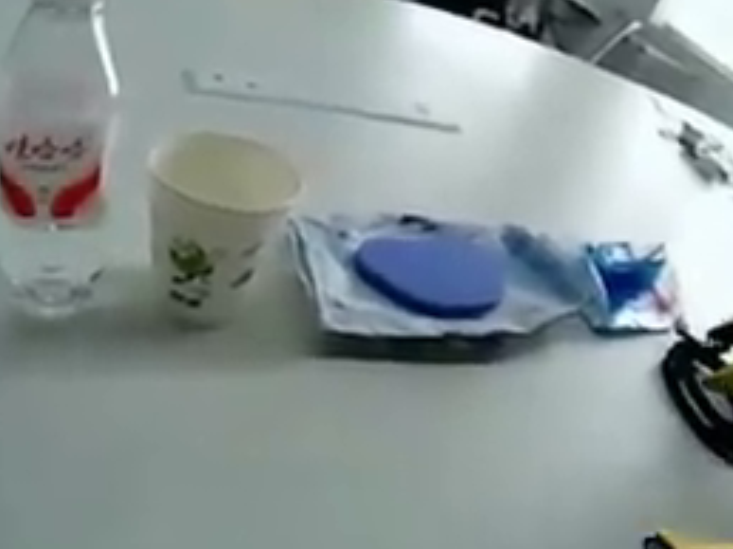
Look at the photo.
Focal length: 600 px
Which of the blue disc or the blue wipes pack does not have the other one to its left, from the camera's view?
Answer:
The blue disc
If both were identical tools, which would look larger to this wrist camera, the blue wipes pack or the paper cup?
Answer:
The paper cup
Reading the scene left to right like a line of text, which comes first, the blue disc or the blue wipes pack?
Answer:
The blue disc
